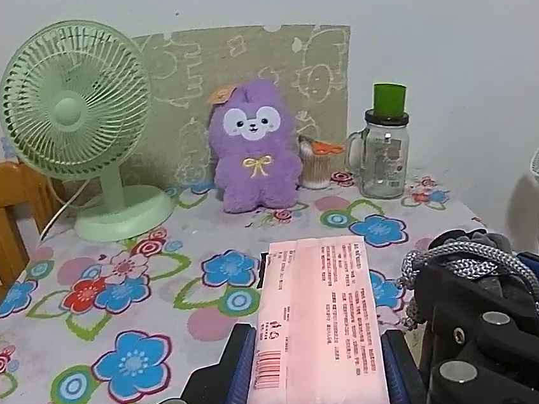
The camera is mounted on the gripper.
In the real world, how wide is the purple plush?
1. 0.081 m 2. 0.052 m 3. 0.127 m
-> 3
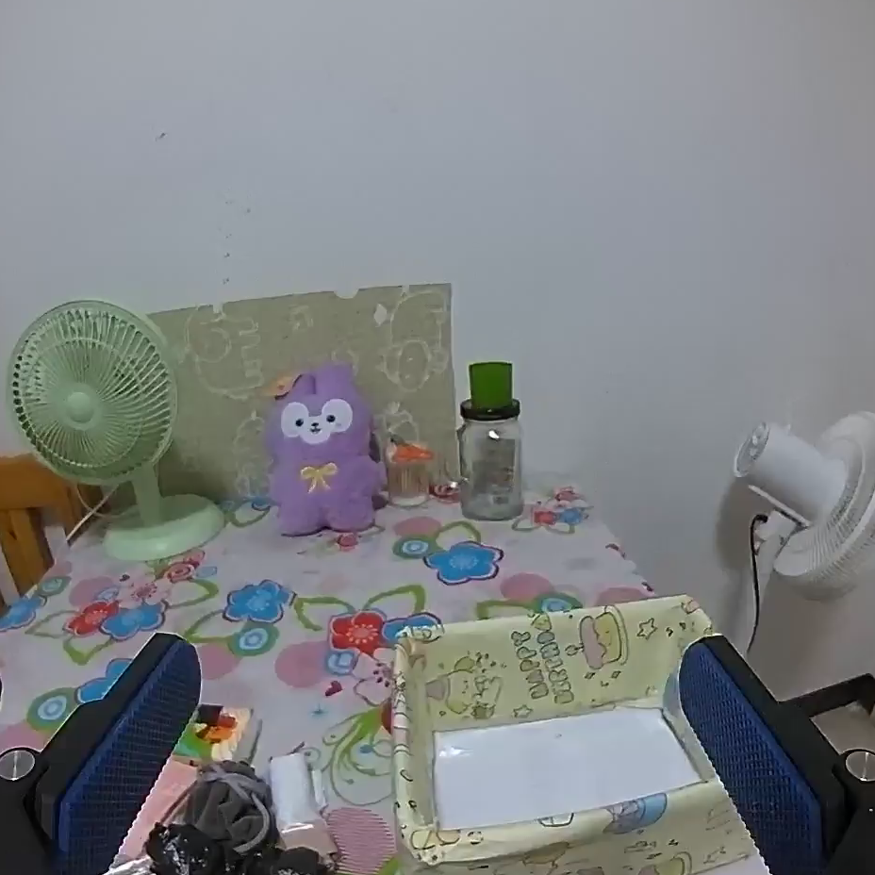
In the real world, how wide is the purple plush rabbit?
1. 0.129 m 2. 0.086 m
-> 1
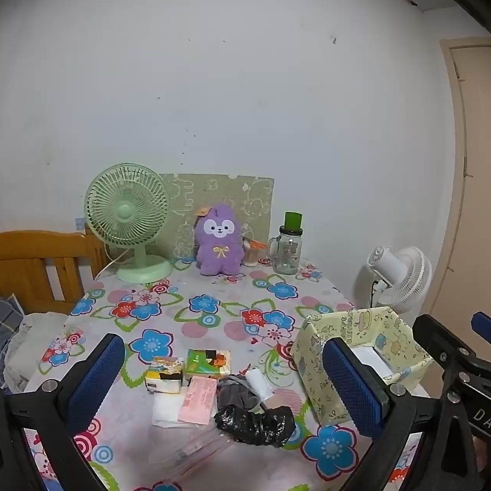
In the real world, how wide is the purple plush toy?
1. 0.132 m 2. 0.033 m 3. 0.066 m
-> 1
